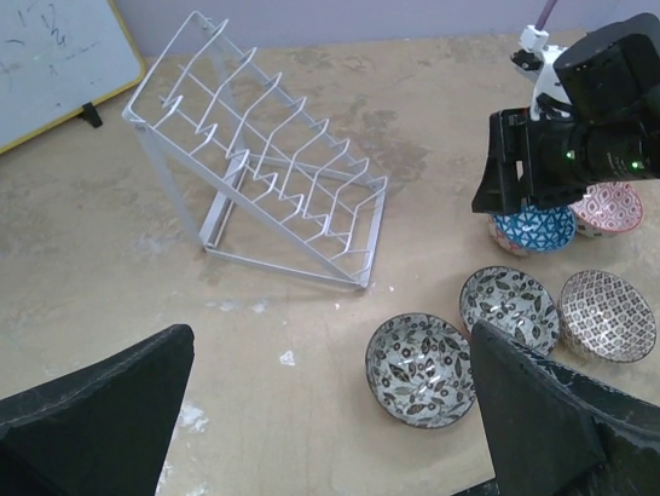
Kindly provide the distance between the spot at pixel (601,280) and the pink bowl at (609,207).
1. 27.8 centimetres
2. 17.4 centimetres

2

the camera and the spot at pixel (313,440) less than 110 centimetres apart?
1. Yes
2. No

1

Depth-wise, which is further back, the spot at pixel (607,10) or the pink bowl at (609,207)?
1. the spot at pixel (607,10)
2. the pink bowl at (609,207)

1

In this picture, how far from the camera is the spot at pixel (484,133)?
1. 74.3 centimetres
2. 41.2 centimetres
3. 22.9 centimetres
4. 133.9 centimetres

1

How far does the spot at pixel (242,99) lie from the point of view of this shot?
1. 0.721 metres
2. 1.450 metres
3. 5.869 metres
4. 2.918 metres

1

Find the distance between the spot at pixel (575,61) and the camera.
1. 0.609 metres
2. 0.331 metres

2

